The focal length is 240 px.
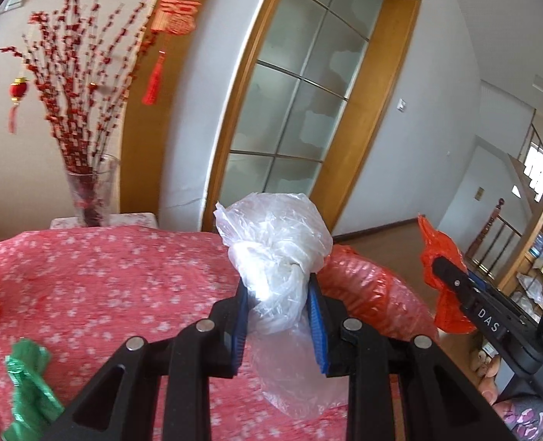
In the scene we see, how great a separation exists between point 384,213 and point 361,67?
55.87 inches

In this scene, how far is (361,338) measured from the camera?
6.5 cm

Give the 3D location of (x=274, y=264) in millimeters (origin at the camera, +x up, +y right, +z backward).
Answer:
(-21, 1, -108)

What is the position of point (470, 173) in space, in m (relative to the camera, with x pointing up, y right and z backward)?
(0.994, 4.102, -3.537)

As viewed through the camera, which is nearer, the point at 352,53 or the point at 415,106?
the point at 352,53

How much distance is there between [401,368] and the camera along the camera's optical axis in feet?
0.191

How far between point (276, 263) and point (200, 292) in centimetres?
19.3

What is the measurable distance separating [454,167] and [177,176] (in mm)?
4148

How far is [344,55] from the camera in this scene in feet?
3.948

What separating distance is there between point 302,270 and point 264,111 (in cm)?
125.3

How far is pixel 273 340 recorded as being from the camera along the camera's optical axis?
9.7 centimetres

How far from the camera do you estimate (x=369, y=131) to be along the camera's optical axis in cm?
133.0

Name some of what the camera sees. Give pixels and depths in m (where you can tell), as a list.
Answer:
- orange-red bag (440, 249): 0.184 m
- red flowered tablecloth (108, 280): 0.230 m
- crumpled green bag (31, 388)
- crumpled clear plastic bag (277, 249)

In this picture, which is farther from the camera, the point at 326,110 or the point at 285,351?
the point at 326,110

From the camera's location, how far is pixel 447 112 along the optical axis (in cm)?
187.0

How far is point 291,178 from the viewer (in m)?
1.619

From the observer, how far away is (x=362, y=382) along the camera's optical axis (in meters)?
0.048

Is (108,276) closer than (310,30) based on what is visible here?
Yes
